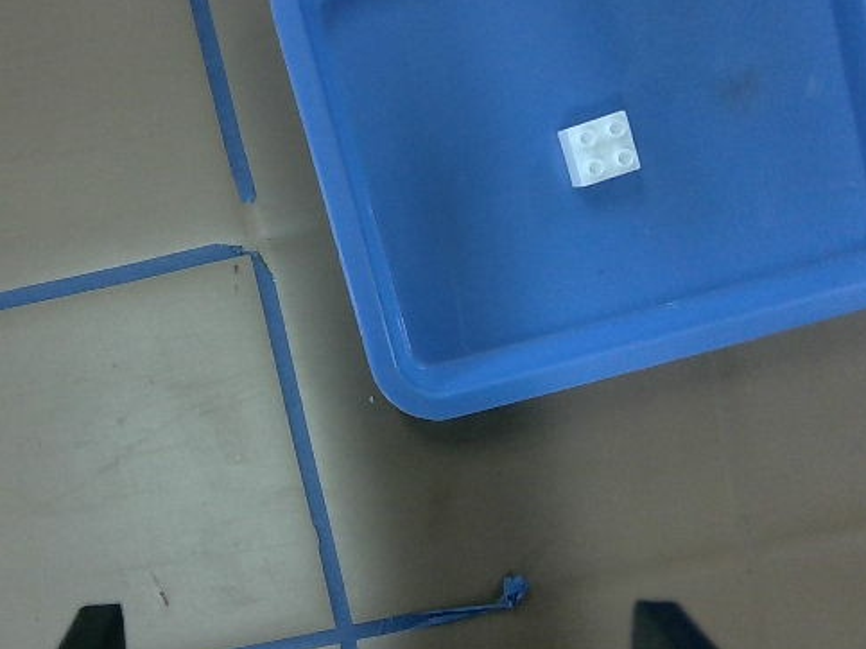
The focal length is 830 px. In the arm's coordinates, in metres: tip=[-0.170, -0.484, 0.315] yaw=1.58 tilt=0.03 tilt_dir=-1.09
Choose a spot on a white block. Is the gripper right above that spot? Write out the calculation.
White block: pixel (597, 147)
Going straight down, the gripper lands at: (353, 348)
Error right in the image ≈ 0.129 m
Error up in the image ≈ 0.111 m
Image right, in the arm's axes = (cos(yaw), sin(yaw)) = (cos(1.58), sin(1.58)) = (-0.009, 1.000)
Image up, in the arm's axes = (-sin(yaw), cos(yaw)) = (-1.000, -0.009)
Move = error right × image right + error up × image up = 0.129 × (-0.009, 1.000) + 0.111 × (-1.000, -0.009) = (-0.112, 0.128) m
New position = tip + move = (-0.170, -0.484) + (-0.112, 0.128) = (-0.282, -0.356) m
Length of the move = √((-0.112)² + 0.128²) = 0.170 m
Lined up (within 0.02 m)? 0.170 ≥ 0.02, so no
